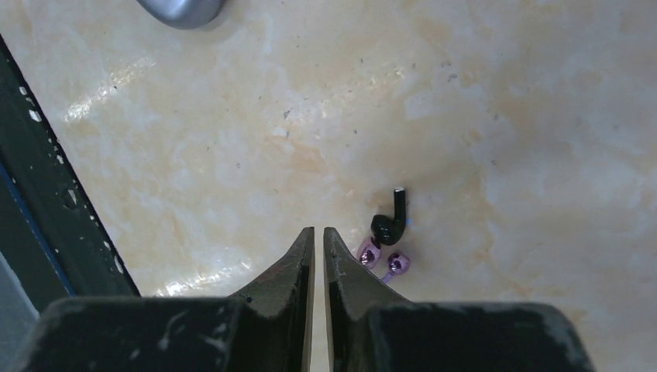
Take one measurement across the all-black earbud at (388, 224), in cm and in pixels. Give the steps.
Real size ≈ 2.7 cm
Endpoints: (376, 241), (405, 203)
Size in the image = √((405 − 376)² + (241 − 203)²) = 48 px
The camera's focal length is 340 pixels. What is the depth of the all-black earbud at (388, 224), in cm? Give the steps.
Distance = focal length × real size ÷ size in the image = 340 × 2.7 ÷ 48 = 19.1 cm
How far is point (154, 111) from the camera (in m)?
0.214
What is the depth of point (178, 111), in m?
0.209
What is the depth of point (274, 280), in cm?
8.6
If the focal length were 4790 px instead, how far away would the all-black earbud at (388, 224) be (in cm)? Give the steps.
Distance = focal length × real size ÷ size in the image = 4790 × 2.7 ÷ 48 = 269.4 cm
